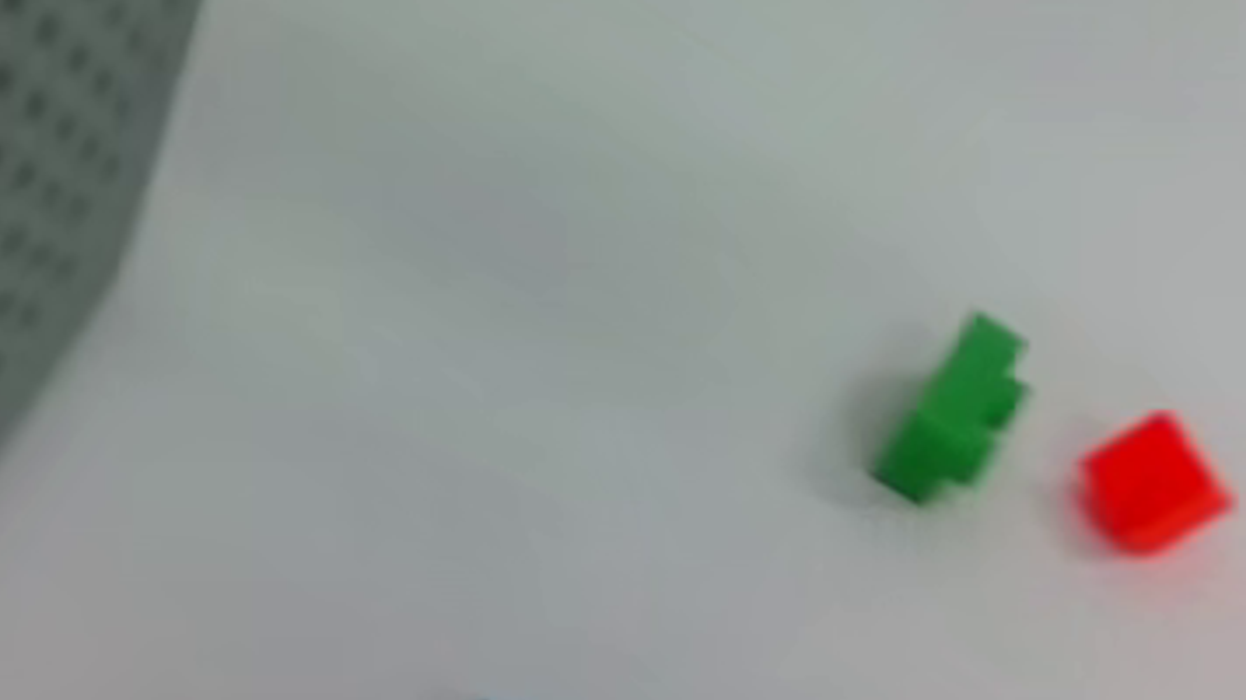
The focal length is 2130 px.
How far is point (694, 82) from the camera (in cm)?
39.6
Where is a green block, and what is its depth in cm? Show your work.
Location: (946, 442)
Edges: (924, 392), (999, 443)
Size in pixels = √((999 − 924)² + (443 − 392)²) = 91 px
Actual size ≈ 1.3 cm
Depth = focal length × actual size ÷ size in pixels = 2130 × 1.3 ÷ 91 = 30.4 cm
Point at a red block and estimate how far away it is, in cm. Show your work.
Location: (1149, 488)
Edges: (1092, 521), (1198, 458)
Size in pixels = √((1198 − 1092)² + (521 − 458)²) = 123 px
Actual size ≈ 1.9 cm
Depth = focal length × actual size ÷ size in pixels = 2130 × 1.9 ÷ 123 = 32.9 cm
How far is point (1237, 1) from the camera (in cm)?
46.5
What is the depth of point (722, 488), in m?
0.319
